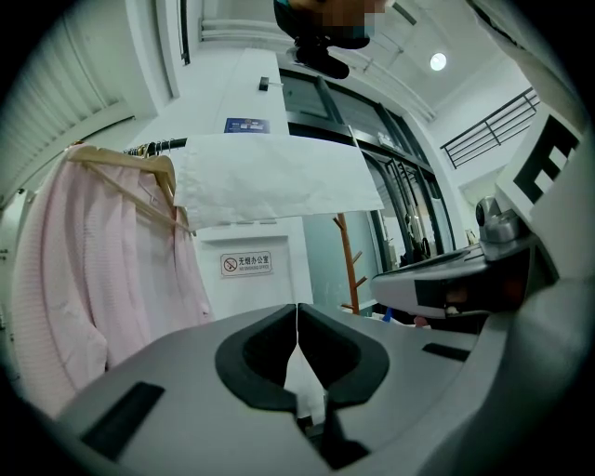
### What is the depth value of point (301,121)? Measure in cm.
137.2

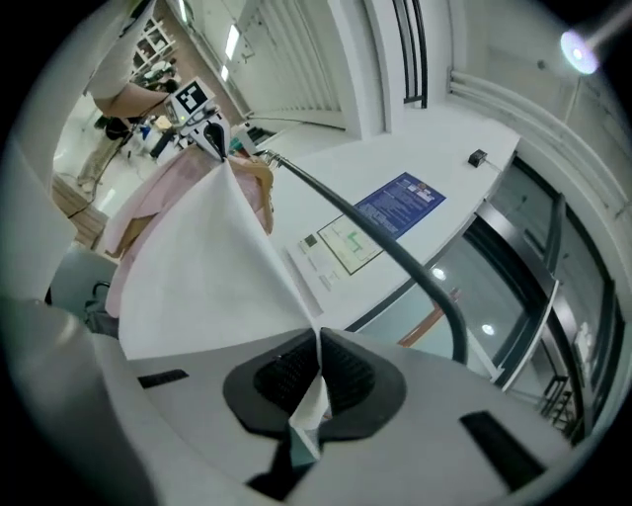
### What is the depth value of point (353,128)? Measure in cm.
119.1

